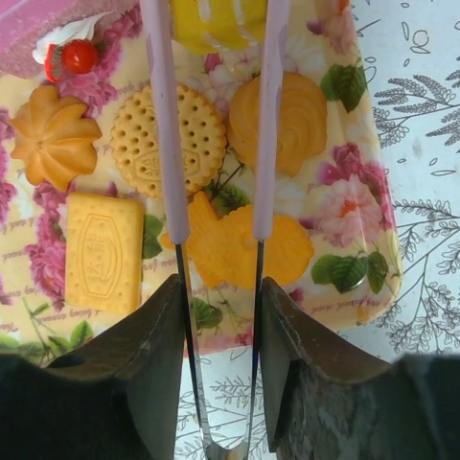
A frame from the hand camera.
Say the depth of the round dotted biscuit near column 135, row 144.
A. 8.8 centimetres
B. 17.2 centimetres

B

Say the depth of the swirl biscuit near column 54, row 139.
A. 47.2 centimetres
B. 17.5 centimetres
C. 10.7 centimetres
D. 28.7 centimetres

B

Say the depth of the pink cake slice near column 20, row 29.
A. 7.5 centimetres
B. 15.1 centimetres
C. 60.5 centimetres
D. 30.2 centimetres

B

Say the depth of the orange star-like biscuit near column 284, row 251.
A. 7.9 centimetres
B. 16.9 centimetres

B

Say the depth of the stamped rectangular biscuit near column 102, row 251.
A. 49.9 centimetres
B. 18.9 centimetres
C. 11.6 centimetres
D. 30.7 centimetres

B

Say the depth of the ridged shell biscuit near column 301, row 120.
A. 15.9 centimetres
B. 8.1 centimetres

A

